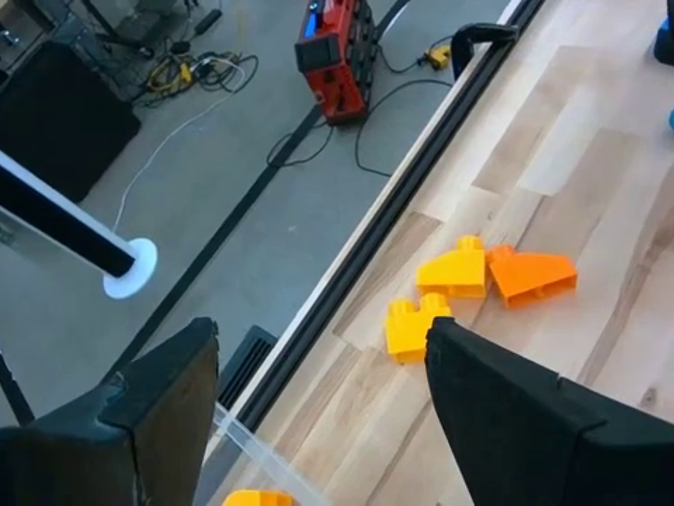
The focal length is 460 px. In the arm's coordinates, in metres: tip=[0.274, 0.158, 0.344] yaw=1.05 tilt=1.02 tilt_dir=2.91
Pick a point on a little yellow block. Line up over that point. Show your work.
Little yellow block: at (451, 274)
Going straight down, the gripper lands at: (478, 504)
Gap right in the image: about 0.023 m (measured parallel to the ground, though from here the point appears left of the landing spot)
Gap up in the image: about 0.194 m
Image right, in the arm's axes = (cos(yaw), sin(yaw)) = (cos(1.05), sin(1.05)) = (0.498, 0.867)
Image up, in the arm's axes = (-sin(yaw), cos(yaw)) = (-0.867, 0.498)
Move = gap right * image right + gap up * image up = 0.023 * (0.498, 0.867) + 0.194 * (-0.867, 0.498) = (-0.157, 0.117) m
Goal = tip + move = (0.274, 0.158) + (-0.157, 0.117) = (0.117, 0.275) m
Distance to move = sqrt((-0.157)^2 + 0.117^2) = 0.196 m
Lined up before the move (within 0.02 m)? 0.196 >= 0.02, so no
